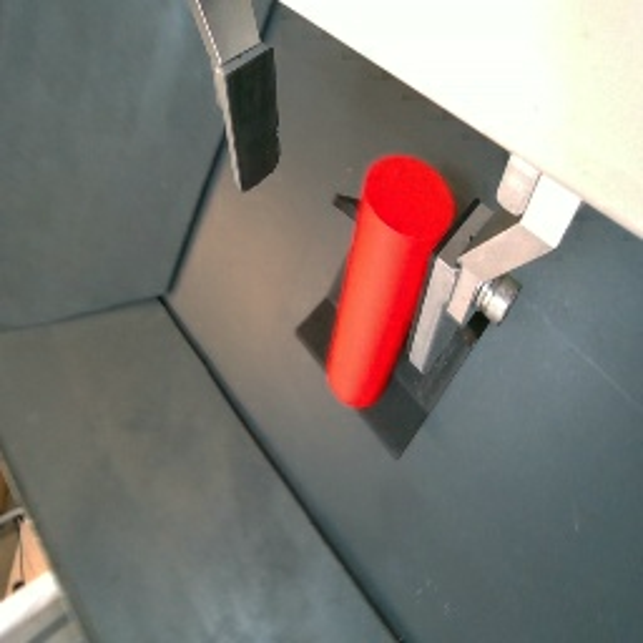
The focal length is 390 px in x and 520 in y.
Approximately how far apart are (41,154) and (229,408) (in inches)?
10.68

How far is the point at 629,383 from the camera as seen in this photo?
0.862 feet

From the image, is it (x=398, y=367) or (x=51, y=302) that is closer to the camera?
(x=398, y=367)

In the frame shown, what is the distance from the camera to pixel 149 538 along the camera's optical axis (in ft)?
1.27

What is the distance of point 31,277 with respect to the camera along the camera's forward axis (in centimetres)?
44.0

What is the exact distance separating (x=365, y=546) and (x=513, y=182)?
333mm

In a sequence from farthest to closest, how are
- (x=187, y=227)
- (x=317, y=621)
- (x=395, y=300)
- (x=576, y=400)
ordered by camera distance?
1. (x=187, y=227)
2. (x=317, y=621)
3. (x=576, y=400)
4. (x=395, y=300)

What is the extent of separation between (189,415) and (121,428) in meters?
0.07

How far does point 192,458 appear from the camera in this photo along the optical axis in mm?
414

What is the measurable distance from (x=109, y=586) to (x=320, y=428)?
0.23m

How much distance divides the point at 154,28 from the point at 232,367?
10.25 inches

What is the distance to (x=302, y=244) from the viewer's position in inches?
14.87

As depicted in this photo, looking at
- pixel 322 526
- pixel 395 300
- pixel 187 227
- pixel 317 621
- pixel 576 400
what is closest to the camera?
pixel 395 300

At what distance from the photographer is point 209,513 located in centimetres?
39.5

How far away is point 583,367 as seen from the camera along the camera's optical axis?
27.5 centimetres

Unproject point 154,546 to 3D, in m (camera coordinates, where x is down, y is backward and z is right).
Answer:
(0.167, -0.384, -0.158)

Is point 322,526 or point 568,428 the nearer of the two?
point 568,428

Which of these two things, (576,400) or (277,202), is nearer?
(576,400)

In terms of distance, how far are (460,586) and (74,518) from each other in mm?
374

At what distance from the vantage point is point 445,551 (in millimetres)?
337

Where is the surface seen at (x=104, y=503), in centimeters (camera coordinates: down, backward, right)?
(14.0, -39.8, -21.5)

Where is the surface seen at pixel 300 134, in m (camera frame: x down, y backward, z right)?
(-0.132, -0.367, -0.013)

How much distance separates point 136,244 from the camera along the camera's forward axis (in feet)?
1.45
